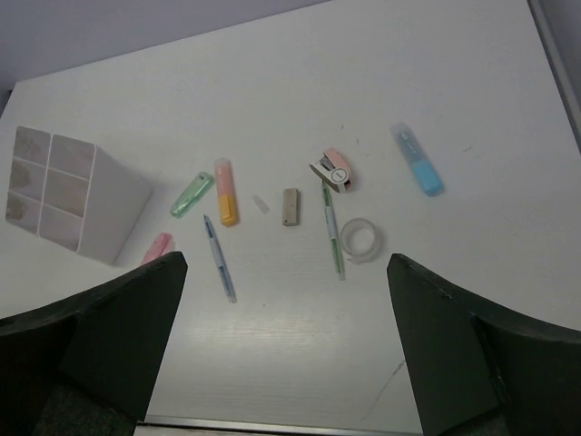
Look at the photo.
Along the viewing direction, how far away is the spot at (224, 117)?
24 in
Which object lies further away from the lens, the spot at (477, 417) or the spot at (359, 318)?
The spot at (359, 318)
Compute the depth difference, the spot at (214, 275) minus the spot at (202, 422).
3 in
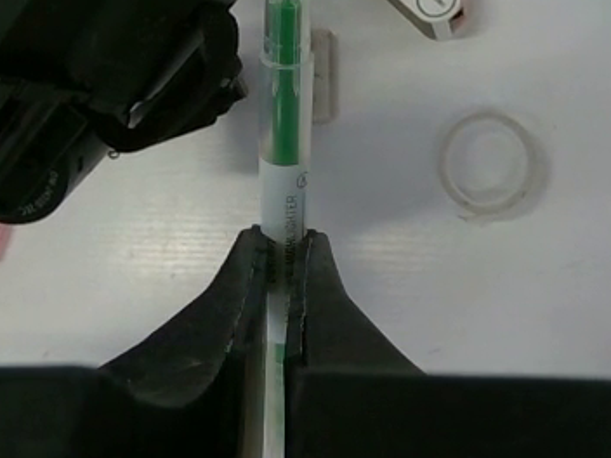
Along the viewing direction, how far away is the spot at (512, 118)?
14 in
Which object lies further away from the lens, the spot at (328, 14) or the spot at (596, 363)?
The spot at (328, 14)
